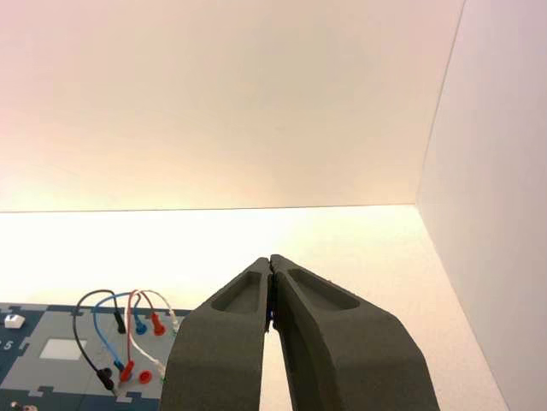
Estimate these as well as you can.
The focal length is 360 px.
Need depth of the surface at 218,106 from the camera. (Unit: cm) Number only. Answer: 59.9
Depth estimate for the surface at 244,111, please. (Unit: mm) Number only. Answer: 605
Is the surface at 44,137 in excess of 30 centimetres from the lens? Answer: yes
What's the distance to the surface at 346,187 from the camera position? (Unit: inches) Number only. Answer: 27.3
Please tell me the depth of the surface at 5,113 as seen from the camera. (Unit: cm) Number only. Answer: 60.4
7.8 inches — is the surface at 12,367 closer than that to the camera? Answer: no
